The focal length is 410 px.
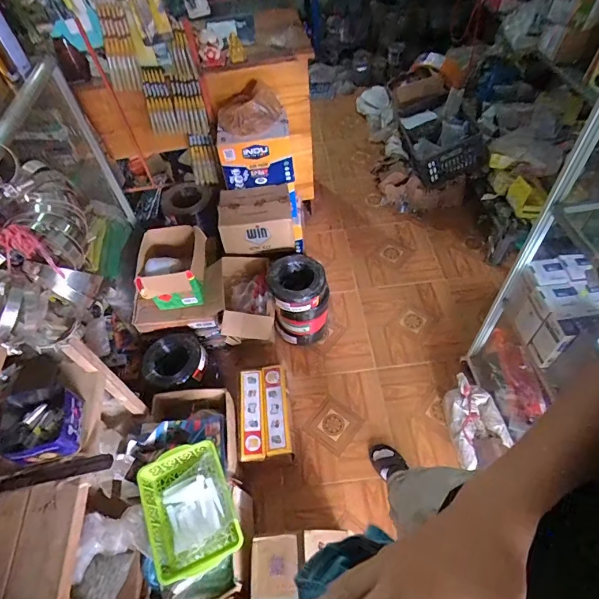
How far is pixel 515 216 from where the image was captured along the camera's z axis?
1.802m

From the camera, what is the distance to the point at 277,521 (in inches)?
50.81

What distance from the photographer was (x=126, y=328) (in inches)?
60.97

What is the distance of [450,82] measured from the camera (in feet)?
6.870

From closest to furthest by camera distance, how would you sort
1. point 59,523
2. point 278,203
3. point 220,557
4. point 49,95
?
point 59,523 → point 220,557 → point 49,95 → point 278,203

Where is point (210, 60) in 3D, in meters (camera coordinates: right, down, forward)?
(-0.326, -0.875, 1.491)

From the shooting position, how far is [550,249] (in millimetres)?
1065

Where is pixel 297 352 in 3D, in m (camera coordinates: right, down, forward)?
(-0.008, 0.214, 1.654)

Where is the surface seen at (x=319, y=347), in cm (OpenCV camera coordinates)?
(8.2, 18.9, 162.2)

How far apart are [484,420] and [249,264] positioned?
1.002 m

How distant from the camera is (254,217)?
1.530 meters

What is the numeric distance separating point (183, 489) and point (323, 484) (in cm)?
46.3

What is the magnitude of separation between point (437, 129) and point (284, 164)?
0.863m

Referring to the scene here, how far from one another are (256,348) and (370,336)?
1.527 feet

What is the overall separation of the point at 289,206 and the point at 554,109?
4.594 ft

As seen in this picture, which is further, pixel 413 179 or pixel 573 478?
pixel 413 179

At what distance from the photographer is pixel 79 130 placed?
137.9 centimetres

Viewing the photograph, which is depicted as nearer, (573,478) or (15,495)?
(573,478)

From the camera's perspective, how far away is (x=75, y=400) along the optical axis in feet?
3.025

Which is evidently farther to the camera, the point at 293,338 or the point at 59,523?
the point at 293,338

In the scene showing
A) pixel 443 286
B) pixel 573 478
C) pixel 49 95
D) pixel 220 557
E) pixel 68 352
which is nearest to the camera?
pixel 573 478

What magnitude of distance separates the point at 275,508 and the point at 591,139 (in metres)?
1.302

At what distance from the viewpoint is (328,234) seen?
6.606ft
